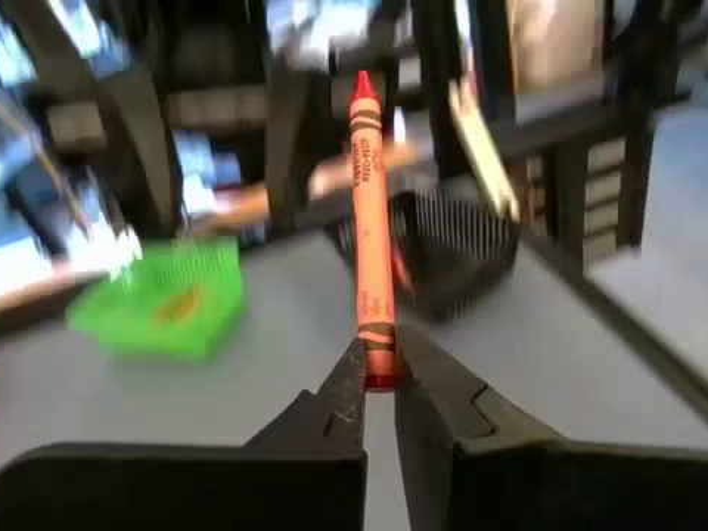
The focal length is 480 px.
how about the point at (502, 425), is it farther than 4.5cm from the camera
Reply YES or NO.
YES
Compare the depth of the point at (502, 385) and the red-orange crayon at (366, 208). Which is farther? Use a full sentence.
For the point at (502, 385) versus the red-orange crayon at (366, 208), the deeper object is the point at (502, 385).
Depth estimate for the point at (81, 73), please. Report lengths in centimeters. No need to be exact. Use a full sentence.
The point at (81, 73) has a depth from the camera of 21cm.
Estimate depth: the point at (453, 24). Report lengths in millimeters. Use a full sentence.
In camera coordinates, the point at (453, 24) has a depth of 475mm.
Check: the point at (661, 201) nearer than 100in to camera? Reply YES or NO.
YES
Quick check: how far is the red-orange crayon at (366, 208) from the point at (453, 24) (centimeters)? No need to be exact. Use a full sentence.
The real-world distance between the red-orange crayon at (366, 208) and the point at (453, 24) is approximately 43cm.
